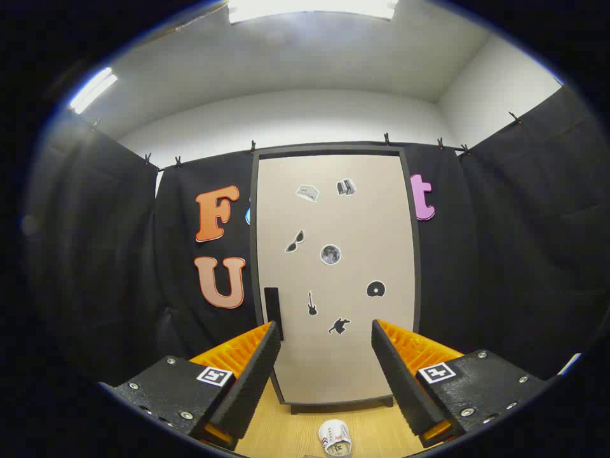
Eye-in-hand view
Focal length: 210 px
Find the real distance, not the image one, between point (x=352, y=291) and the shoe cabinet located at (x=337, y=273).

56mm

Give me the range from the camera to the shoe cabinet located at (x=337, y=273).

425mm

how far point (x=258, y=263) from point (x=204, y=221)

727mm

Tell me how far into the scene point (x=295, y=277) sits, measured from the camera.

432mm

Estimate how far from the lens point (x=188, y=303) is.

913mm

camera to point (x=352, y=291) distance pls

415mm

